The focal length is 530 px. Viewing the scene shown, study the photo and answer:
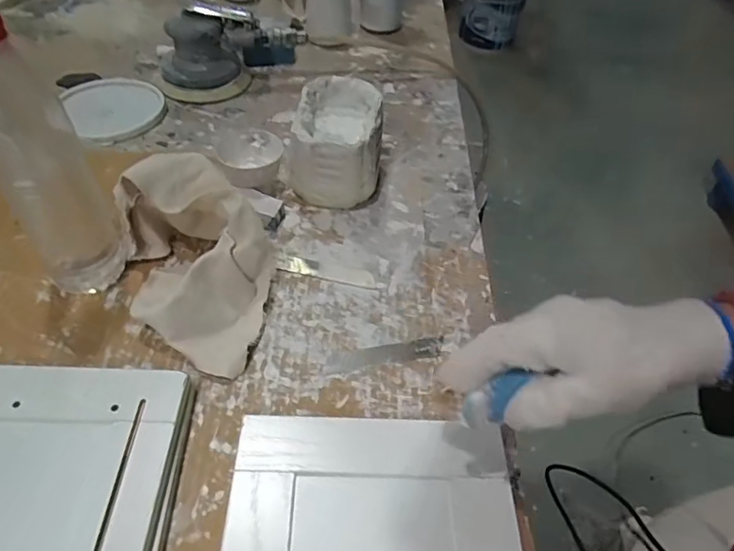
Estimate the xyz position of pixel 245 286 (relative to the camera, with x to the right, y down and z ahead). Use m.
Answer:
(-0.098, 0.009, 0.429)

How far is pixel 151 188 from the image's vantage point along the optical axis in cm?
40.4

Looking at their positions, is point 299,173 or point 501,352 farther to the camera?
point 299,173

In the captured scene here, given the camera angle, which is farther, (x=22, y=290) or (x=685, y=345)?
(x=22, y=290)

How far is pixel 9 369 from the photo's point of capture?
1.206 feet

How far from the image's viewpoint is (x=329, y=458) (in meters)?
0.349

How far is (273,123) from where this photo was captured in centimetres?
63.9

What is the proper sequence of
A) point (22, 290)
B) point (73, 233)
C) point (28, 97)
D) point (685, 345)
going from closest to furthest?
point (685, 345) < point (73, 233) < point (22, 290) < point (28, 97)

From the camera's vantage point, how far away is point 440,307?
0.457 m

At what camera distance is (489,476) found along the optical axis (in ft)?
1.149

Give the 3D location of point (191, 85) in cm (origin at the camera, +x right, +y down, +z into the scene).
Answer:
(-21.7, -23.4, 66.1)

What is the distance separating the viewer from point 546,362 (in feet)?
1.005

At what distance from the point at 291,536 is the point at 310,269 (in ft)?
0.734

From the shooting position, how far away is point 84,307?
436mm

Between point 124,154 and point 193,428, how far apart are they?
34.8 cm

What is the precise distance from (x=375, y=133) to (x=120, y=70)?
43.4 cm

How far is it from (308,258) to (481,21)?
2470 millimetres

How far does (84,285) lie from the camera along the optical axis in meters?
0.447

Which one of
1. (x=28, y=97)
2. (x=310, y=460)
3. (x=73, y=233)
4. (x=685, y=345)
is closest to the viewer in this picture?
(x=685, y=345)

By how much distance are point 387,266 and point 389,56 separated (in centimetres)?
40.5

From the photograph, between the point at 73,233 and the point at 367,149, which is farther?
the point at 367,149

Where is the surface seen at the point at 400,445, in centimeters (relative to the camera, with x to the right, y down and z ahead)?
(2.2, 11.4, 36.0)

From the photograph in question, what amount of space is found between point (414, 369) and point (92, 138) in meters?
0.449
